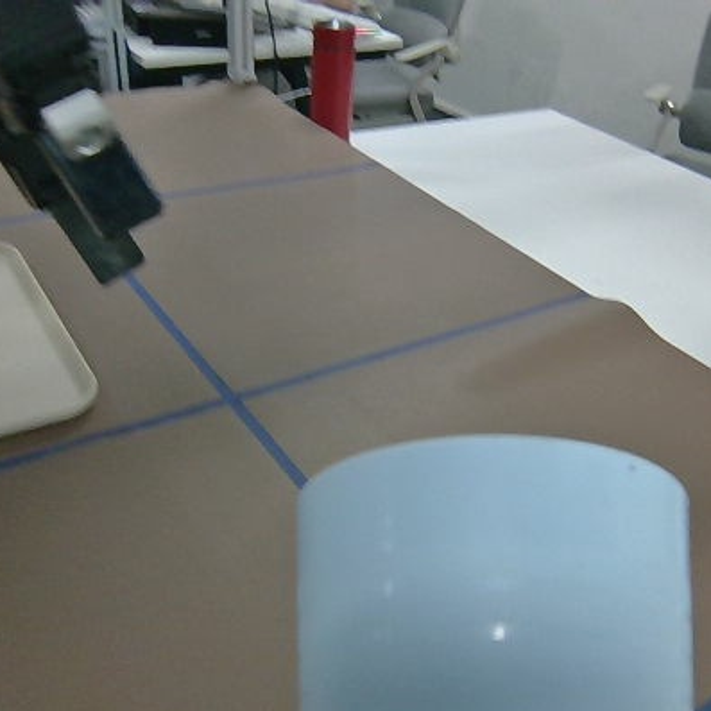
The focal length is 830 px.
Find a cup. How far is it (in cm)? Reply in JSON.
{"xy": [495, 599], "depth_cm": 11.4}
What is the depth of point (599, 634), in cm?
11.5
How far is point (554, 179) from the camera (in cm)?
142.6
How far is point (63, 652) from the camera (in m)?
0.458
